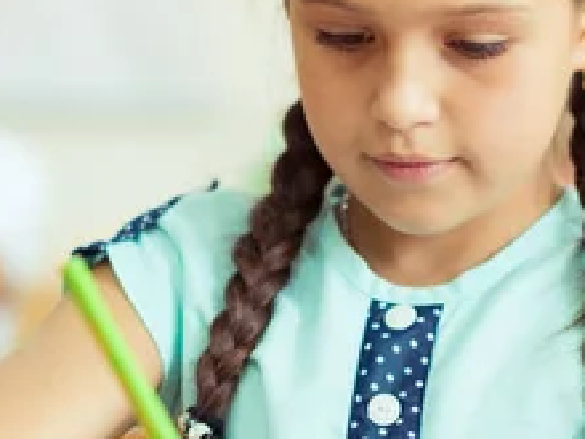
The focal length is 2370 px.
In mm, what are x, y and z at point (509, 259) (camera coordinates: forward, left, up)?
(1483, -135, -25)

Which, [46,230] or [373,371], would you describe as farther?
[46,230]

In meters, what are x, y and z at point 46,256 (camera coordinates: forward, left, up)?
(4.60, 0.48, -0.07)

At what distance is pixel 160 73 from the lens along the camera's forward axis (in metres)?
4.52

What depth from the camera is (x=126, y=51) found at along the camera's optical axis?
454 cm

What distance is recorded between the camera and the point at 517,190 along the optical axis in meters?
1.49

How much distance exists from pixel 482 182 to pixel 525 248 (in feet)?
0.47

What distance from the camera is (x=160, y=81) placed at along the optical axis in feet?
14.8

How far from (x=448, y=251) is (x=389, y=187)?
158 millimetres

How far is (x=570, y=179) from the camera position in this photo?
154 cm

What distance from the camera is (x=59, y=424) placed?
4.59 ft

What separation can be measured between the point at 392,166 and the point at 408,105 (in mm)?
63

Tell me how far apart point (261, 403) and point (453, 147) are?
0.75 feet

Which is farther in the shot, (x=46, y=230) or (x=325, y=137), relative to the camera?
(x=46, y=230)

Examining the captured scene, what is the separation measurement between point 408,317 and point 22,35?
3190 mm

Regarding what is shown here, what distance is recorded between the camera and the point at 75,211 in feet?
15.1

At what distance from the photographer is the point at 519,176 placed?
1.38 meters

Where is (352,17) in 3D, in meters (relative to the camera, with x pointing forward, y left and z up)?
(1.31, -0.03, 0.11)

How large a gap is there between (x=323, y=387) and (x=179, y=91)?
3.09 metres

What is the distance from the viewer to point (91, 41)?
455cm
